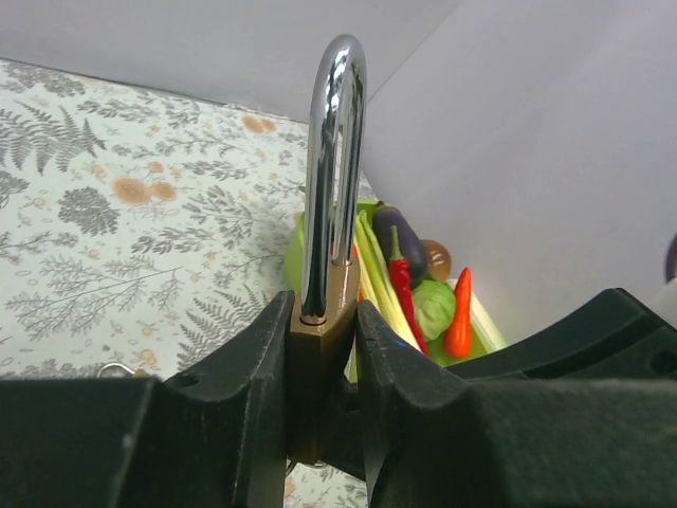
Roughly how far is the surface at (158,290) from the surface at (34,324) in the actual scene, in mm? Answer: 116 mm
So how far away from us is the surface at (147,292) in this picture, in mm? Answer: 432 mm
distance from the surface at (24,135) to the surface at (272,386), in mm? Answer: 493 mm
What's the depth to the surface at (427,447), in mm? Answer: 50 mm
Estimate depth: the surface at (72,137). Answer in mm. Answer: 471 mm
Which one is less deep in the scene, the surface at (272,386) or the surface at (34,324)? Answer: the surface at (272,386)
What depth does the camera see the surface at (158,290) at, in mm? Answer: 441 mm
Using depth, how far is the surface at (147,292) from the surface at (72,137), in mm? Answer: 208 mm
